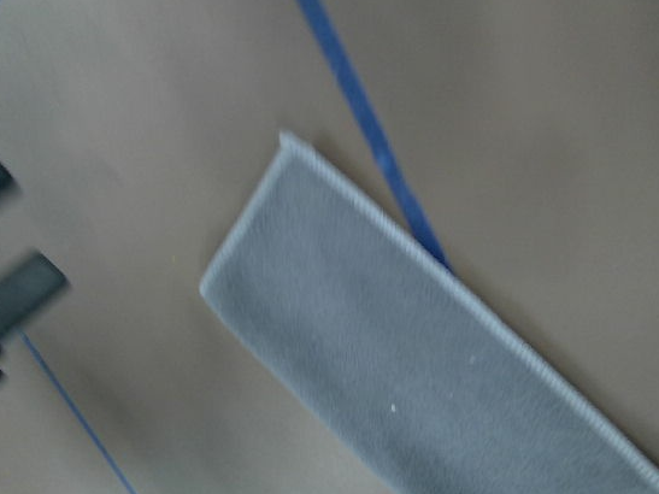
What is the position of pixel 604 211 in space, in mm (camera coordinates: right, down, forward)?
(105, -14, 211)

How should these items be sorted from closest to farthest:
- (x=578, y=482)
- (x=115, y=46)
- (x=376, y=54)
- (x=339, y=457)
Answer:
1. (x=376, y=54)
2. (x=578, y=482)
3. (x=115, y=46)
4. (x=339, y=457)

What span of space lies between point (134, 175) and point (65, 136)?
5.6cm

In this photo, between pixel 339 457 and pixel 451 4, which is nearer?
pixel 451 4

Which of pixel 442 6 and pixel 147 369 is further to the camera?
pixel 147 369

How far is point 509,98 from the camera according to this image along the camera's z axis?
0.21 m

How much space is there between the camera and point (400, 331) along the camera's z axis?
0.915 ft

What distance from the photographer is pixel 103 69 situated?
1.008 feet

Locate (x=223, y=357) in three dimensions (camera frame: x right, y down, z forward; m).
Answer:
(-0.069, 0.072, 0.364)

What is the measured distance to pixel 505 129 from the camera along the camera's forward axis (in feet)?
0.71

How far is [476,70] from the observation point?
0.21 metres

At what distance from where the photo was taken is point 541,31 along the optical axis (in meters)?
0.20

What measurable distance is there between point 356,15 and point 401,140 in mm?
54

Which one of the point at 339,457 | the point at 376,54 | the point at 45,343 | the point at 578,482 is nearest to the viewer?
the point at 376,54

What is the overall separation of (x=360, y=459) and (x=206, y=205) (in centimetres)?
18.0

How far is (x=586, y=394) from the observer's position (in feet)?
0.81

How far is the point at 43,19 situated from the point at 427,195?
0.781 feet

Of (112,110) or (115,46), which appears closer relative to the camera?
(115,46)

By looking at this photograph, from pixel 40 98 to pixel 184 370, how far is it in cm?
19.9

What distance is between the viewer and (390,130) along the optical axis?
23.9 centimetres

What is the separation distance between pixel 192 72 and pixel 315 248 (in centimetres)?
10.7

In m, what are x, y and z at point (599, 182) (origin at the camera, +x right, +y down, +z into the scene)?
(0.102, -0.024, 0.209)

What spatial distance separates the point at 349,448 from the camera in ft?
1.11
